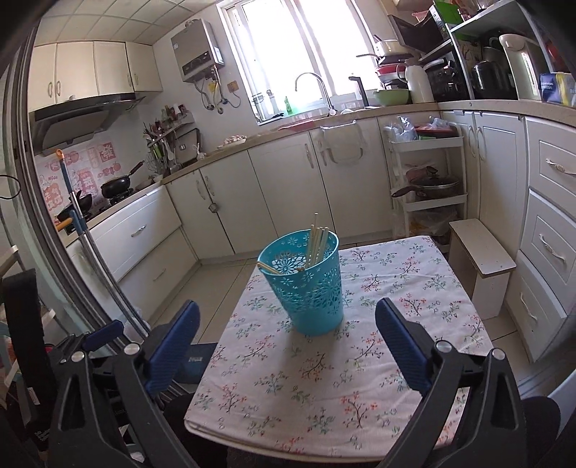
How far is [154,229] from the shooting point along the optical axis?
1.270 metres

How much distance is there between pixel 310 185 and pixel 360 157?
33.3 centimetres

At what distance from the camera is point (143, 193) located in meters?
1.195

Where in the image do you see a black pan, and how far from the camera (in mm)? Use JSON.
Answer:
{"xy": [117, 184], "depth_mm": 1215}

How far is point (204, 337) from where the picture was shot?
1009mm

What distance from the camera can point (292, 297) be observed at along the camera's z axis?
0.323 m

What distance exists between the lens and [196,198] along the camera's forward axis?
4.593 ft

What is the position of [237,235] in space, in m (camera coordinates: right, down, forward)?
(-0.349, -0.036, 1.495)

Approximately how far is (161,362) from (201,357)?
39.93 inches

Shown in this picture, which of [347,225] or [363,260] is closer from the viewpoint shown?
[363,260]

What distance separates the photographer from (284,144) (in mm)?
1116

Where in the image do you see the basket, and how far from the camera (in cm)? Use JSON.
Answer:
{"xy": [311, 291], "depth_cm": 31.3}

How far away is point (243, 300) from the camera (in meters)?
0.513

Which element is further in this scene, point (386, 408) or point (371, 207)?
point (371, 207)

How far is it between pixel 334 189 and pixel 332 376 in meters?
1.033

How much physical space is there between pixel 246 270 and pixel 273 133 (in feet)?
2.928

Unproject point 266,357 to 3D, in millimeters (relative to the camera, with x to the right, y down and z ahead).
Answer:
(-39, 207, 355)

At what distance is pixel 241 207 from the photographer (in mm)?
1371

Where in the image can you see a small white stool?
(482,252)

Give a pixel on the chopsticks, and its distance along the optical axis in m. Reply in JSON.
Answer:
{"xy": [317, 241], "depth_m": 0.380}

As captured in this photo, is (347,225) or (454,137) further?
(347,225)
